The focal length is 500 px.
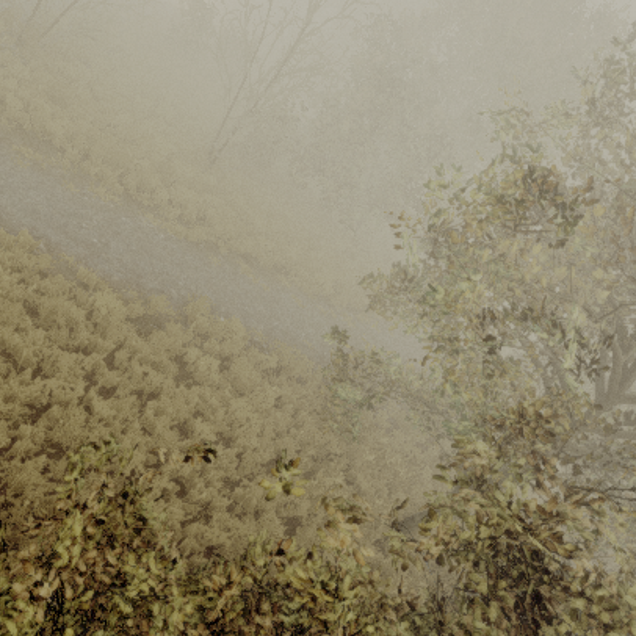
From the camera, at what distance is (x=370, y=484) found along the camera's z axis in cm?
1189

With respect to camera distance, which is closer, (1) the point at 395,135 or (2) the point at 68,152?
(2) the point at 68,152

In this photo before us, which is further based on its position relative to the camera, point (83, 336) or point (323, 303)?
point (323, 303)

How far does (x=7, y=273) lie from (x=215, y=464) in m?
4.99

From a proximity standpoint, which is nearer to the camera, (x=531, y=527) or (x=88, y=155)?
(x=531, y=527)

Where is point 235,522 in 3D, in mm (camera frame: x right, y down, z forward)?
(-1379, 3303, 8373)

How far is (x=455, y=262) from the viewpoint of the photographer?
710 centimetres

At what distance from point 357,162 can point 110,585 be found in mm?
19142

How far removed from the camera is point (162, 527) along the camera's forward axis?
472 cm

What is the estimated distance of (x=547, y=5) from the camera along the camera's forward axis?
1812cm

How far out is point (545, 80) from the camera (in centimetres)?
1801

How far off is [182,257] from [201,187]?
364 cm

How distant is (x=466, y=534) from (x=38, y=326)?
753 centimetres

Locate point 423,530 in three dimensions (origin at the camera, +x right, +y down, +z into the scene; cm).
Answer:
(90, 183, 459)

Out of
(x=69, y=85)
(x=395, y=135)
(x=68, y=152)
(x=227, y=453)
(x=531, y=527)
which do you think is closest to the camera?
(x=531, y=527)

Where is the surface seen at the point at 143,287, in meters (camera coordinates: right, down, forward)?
(-4.03, -0.72, 11.18)

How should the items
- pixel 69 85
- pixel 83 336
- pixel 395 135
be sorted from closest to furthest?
1. pixel 83 336
2. pixel 69 85
3. pixel 395 135

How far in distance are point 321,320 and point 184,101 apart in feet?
38.5

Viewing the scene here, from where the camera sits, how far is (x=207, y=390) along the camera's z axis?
10061 millimetres

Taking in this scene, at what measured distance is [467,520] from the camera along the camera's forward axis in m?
4.49

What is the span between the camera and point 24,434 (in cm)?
698

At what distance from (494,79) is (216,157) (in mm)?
11037

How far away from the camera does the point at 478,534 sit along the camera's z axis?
487 cm
